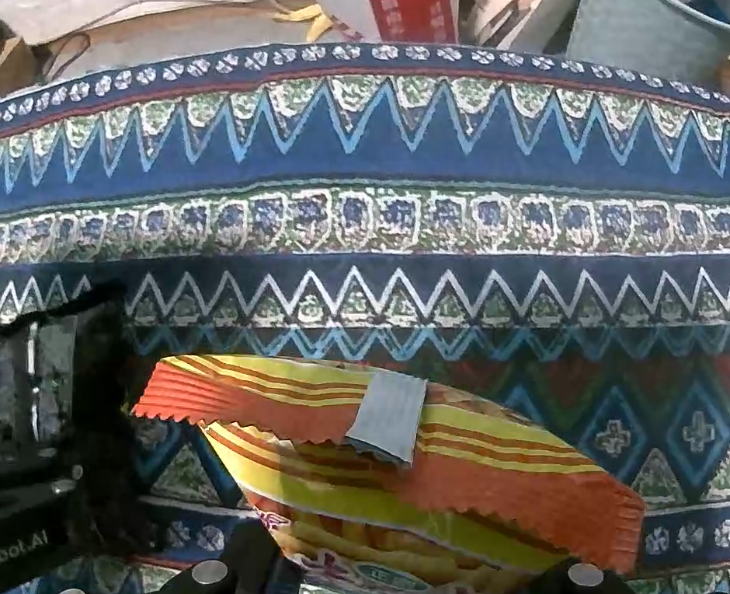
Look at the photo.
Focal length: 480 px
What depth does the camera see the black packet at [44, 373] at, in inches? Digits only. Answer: 6.0
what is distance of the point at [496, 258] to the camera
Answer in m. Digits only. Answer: 0.182
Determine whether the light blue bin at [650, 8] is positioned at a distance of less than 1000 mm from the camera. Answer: Yep
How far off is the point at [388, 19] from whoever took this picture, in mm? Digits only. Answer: 519
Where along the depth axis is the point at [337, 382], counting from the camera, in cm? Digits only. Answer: 8.1
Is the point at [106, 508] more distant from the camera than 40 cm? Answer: Nope
